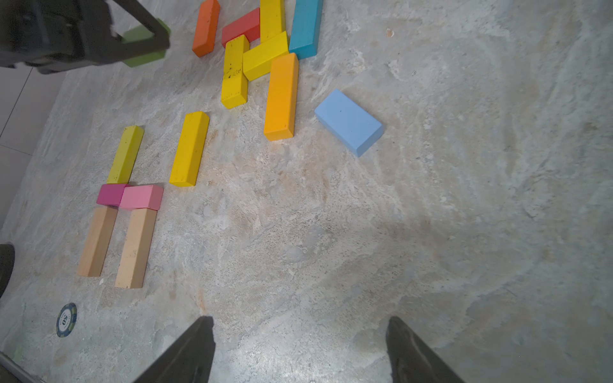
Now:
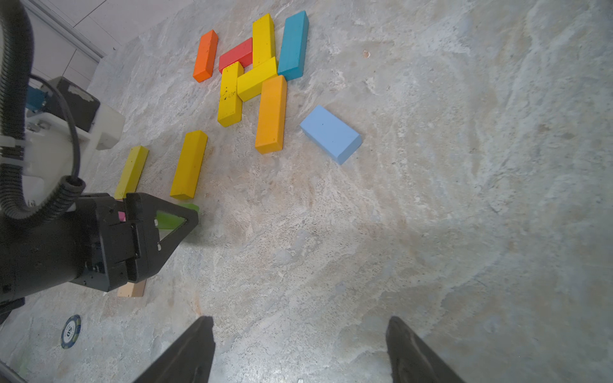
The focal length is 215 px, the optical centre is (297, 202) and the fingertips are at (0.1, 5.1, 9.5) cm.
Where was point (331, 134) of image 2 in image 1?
[349, 122]
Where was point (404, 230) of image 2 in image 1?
[428, 232]
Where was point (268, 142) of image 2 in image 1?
[278, 128]
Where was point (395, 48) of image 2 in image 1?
[423, 28]
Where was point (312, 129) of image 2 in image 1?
[328, 116]
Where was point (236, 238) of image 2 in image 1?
[243, 231]
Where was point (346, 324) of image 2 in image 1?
[362, 327]
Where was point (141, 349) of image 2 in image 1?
[142, 341]
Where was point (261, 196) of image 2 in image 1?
[269, 187]
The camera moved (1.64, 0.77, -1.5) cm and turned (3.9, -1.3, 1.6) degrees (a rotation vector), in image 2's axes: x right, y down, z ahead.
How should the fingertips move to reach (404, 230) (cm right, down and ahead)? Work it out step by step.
Match in image 1: (428, 232)
Lens distortion: small
Corrected for the turn = (428, 232) rotated by (-3.9, 1.3, -1.6) degrees = (437, 244)
Shift in x = 437 - 404 = 33 px
Pixels from centre = 437 - 297 = 140 px
Depth = (focal length * move right - pixels from centre * move ahead) / shift = (215 * 1.64 - 140 * (-1.5)) / 33 = (352.6 - (-210)) / 33 = 562.6 / 33 = 17.0 cm
Right of the camera = (x - centre x) * depth / focal length = (404 - 297) * 17.0 / 215 = 8.5 cm
Down from the camera = (y - centre y) * depth / focal length = (230 - 202) * 17.0 / 215 = 2.2 cm
Offset = (right, down, depth) - fingertips = (8.5, 2.2, 17.0) - (0.1, 5.1, 9.5) = (8.4, -2.9, 7.5) cm
Between the fingers? no
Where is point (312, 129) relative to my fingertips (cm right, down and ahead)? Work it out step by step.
Match in image 1: (328, 116)
Lens distortion: small
Corrected for the turn = (328, 116) rotated by (-3.9, 1.3, -1.6) degrees = (330, 131)
Shift in x = 330 - 312 = 18 px
Pixels from centre = 330 - 297 = 33 px
Depth = (focal length * move right - pixels from centre * move ahead) / shift = (215 * 1.64 - 33 * (-1.5)) / 18 = (352.6 - (-49.5)) / 18 = 402.1 / 18 = 22.3 cm
Right of the camera ≈ 1.6 cm
Down from the camera ≈ -7.0 cm
Offset = (right, down, depth) - fingertips = (1.6, -7.0, 22.3) - (0.1, 5.1, 9.5) = (1.5, -12.1, 12.8) cm
Between the fingers? no
